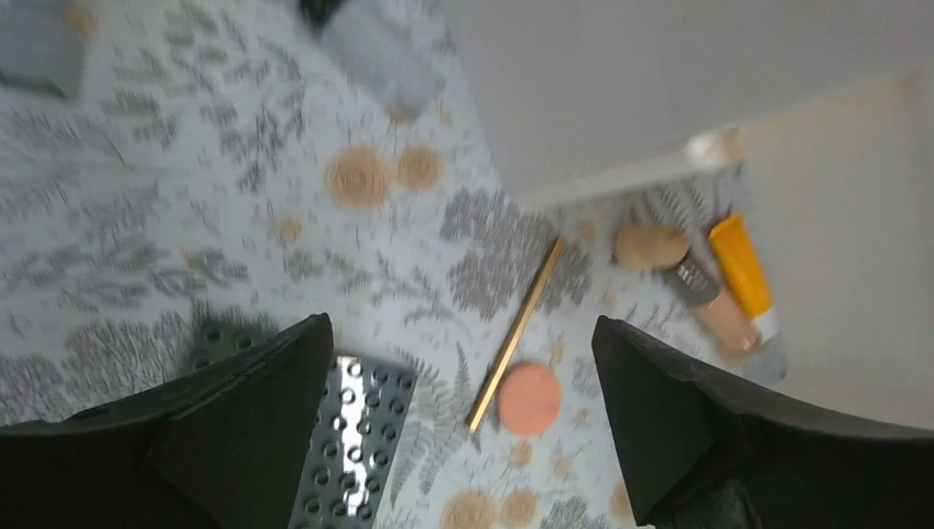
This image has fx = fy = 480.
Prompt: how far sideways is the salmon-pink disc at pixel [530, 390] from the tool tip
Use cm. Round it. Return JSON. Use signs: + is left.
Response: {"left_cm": -5}

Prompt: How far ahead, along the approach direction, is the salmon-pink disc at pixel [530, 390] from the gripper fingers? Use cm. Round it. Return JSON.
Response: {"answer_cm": 7}

